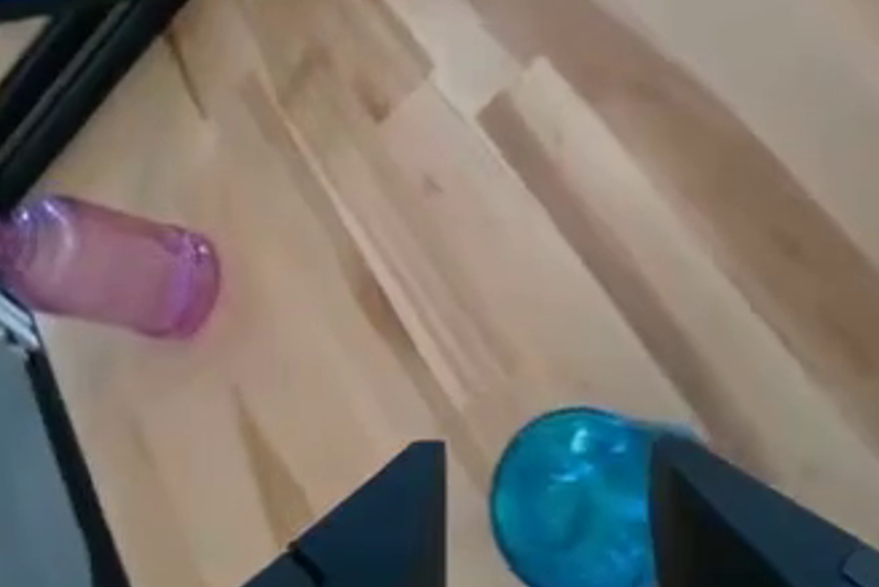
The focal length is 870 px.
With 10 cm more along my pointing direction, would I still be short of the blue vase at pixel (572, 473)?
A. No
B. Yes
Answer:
B
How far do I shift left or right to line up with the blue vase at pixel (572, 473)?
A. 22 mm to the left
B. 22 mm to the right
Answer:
B
